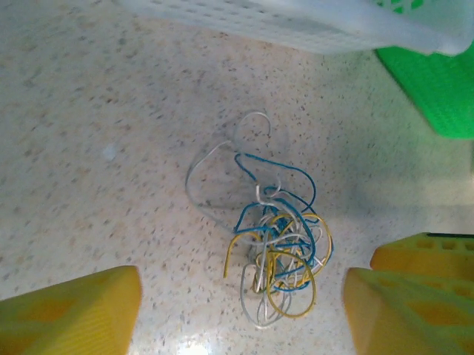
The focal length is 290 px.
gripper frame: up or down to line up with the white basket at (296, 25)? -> up
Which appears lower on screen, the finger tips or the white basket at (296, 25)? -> The finger tips
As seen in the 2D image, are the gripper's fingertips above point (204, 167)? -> No
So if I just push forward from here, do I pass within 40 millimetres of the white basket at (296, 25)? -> No
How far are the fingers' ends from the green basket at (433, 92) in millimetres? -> 327
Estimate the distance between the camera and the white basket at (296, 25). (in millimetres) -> 180
